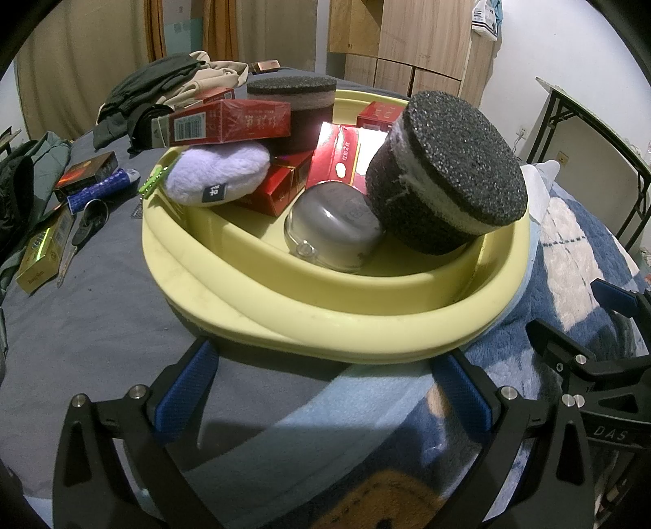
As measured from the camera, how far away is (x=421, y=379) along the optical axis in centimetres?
9.0

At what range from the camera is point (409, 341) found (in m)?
0.071

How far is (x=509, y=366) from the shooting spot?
0.096 metres

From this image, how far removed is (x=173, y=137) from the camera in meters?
0.103

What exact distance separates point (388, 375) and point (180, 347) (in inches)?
3.72

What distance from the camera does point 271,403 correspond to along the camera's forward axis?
0.090 meters

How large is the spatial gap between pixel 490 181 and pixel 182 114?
0.139 m

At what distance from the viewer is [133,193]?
17.4 cm

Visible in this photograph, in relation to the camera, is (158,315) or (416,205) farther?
(158,315)

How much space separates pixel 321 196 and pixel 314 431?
9.6cm

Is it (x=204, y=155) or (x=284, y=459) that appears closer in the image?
(x=284, y=459)

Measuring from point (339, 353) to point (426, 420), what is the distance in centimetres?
5.7

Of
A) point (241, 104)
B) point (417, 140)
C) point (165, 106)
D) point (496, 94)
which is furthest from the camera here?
point (496, 94)

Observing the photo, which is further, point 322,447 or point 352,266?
point 352,266

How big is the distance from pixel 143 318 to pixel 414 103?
0.159m

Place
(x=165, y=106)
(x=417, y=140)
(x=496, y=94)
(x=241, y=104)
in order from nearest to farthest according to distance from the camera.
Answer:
(x=417, y=140)
(x=241, y=104)
(x=165, y=106)
(x=496, y=94)

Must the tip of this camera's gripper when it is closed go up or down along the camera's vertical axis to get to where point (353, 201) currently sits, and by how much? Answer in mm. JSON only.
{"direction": "up", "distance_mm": 65}

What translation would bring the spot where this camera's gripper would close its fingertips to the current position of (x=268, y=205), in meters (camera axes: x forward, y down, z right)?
(0.003, -0.070, -0.028)

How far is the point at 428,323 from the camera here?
0.238 feet

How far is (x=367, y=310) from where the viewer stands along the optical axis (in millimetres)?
93

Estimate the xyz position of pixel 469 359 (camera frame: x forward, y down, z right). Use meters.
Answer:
(0.102, 0.044, 0.074)

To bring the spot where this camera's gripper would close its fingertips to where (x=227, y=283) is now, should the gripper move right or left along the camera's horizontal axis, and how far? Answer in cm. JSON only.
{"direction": "left", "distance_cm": 3.1}

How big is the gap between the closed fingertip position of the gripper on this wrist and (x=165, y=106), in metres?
0.309

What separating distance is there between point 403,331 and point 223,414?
79 mm

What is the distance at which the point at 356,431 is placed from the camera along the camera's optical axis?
3.03 inches

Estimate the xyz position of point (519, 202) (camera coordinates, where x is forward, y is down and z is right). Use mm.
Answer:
(73, -27, 80)

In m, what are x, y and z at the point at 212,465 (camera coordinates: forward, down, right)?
(0.064, 0.073, -0.040)
